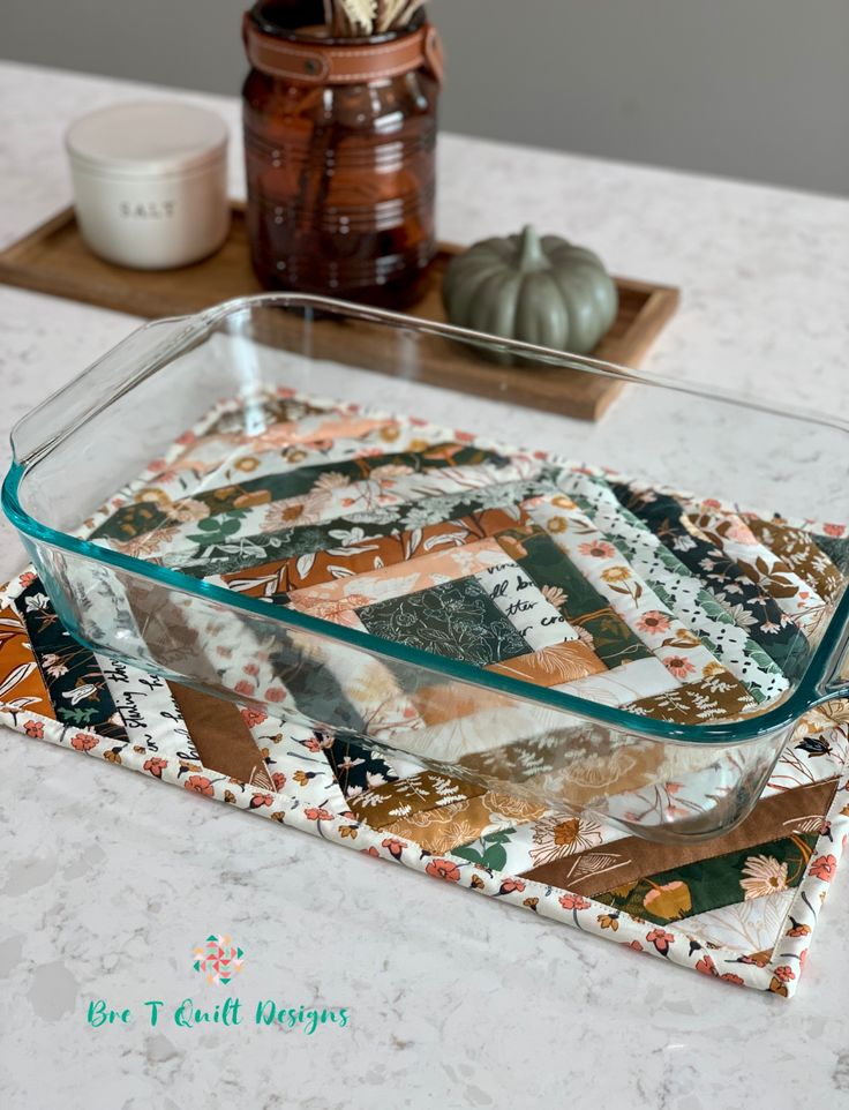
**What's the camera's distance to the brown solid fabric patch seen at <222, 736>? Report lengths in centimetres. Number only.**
84.1

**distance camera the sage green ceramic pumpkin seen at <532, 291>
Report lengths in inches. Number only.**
41.0

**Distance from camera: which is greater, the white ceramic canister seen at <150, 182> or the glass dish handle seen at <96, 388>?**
white ceramic canister

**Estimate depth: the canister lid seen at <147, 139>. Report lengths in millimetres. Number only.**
1125

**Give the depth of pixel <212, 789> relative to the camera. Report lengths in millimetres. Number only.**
822

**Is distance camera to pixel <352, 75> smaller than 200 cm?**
Yep.

